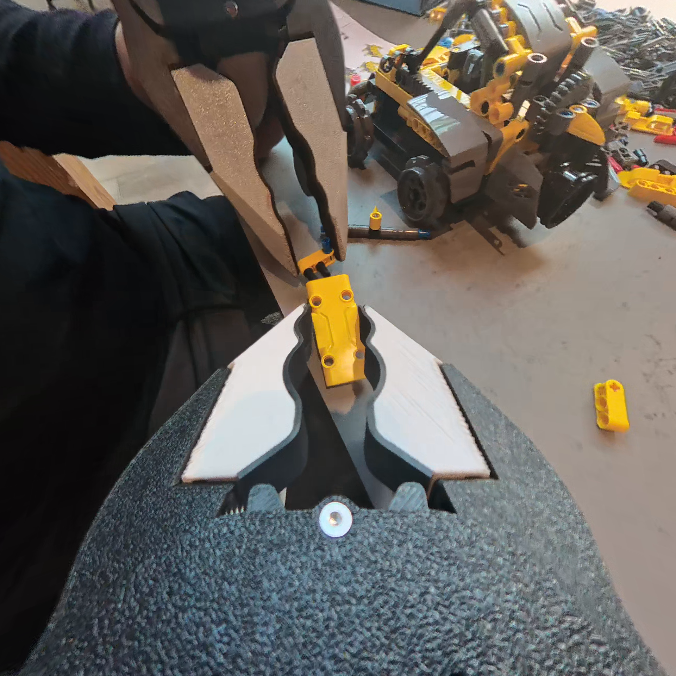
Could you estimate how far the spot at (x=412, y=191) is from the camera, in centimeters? ~17.8 centimeters
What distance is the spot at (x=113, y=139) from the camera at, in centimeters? ~23.6 centimeters
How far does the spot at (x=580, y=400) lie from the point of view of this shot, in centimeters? ~14.1 centimeters
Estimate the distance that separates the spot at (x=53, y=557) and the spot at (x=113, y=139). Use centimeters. ~33.4 centimeters
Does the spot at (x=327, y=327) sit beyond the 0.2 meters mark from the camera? Nope
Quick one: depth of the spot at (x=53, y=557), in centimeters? ~21.6 centimeters
